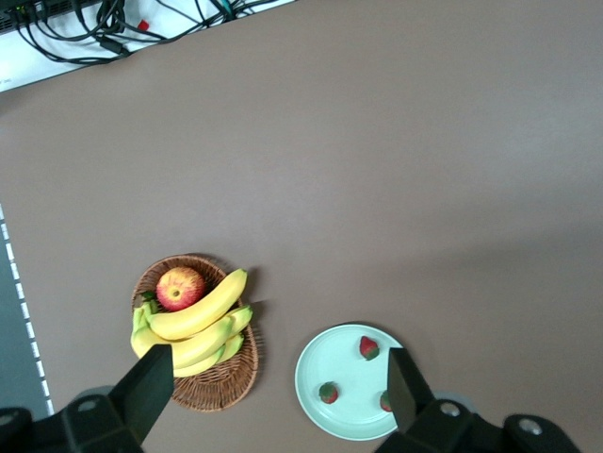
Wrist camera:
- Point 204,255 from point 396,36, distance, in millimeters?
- approx. 481mm
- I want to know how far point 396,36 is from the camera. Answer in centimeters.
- approx. 57.5cm
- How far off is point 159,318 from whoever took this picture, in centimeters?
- approx. 58.3cm
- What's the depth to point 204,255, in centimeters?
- approx. 64.6cm
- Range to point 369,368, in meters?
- approx. 0.614m
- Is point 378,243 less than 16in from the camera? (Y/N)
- N
